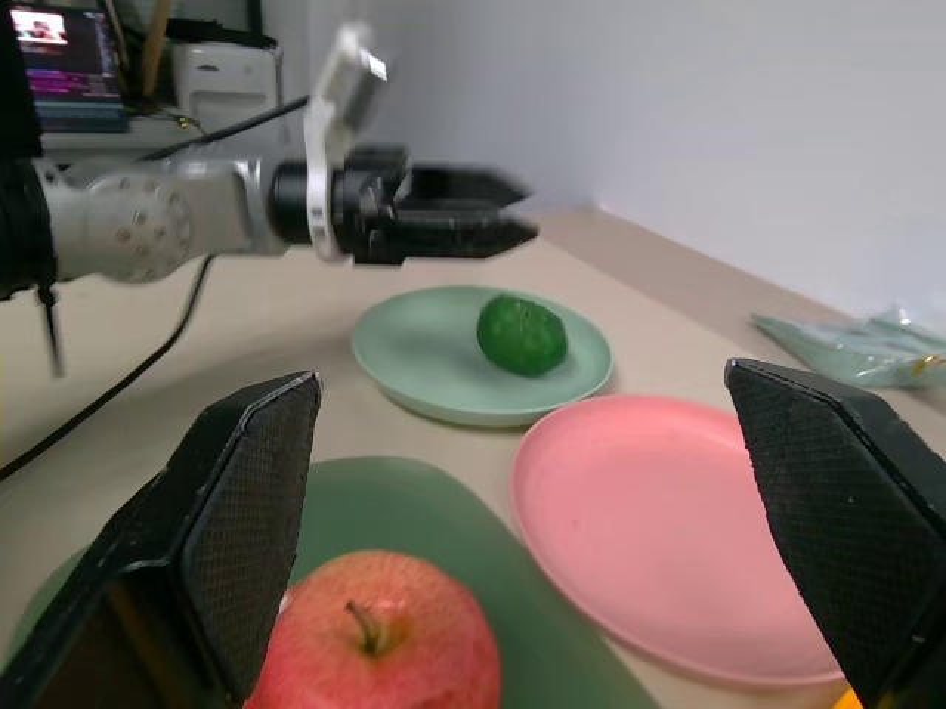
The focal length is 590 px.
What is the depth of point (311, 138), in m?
0.31
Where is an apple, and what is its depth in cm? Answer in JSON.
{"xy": [379, 631], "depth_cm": 17.3}
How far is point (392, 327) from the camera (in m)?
0.48
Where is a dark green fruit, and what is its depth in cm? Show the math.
Position in the image: (521, 333)
Edges: (479, 322), (567, 352)
Span in the image = √((567 - 479)² + (352 - 322)²) = 93 px
Real span ≈ 6.9 cm
Distance = focal length × real span / span in the image = 590 × 6.9 / 93 = 43.8 cm
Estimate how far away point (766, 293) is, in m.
0.65
